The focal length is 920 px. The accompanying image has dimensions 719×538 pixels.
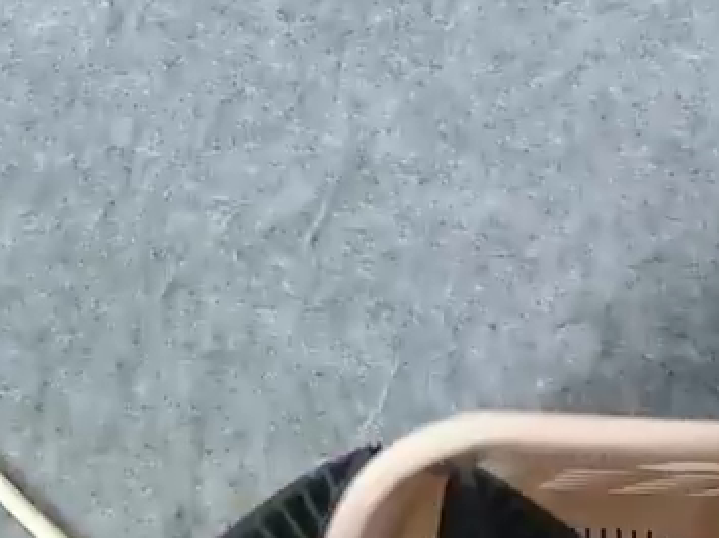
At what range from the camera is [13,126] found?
32.2 cm

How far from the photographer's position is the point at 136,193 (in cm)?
30.4

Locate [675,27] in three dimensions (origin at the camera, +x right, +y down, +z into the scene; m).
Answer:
(0.094, -0.072, 0.272)

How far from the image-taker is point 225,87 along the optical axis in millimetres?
304

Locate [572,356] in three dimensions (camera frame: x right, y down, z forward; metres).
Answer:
(0.061, 0.025, 0.258)

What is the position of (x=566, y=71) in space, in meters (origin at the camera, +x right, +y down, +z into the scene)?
(0.062, -0.060, 0.277)

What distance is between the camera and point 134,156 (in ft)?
1.01

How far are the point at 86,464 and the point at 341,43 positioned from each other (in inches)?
6.01

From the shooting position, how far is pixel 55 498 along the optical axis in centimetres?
28.9

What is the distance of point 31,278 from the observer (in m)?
0.31

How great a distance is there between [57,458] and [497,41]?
0.19 m

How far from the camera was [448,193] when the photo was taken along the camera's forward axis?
0.911 ft

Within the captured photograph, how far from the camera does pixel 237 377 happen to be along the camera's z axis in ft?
0.92

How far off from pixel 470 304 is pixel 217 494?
94 mm

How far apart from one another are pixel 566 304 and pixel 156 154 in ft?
0.46

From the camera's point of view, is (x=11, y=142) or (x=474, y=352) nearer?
(x=474, y=352)

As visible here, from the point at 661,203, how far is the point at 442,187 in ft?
0.21

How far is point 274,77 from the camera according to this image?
0.988 feet

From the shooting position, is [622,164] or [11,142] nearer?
[622,164]
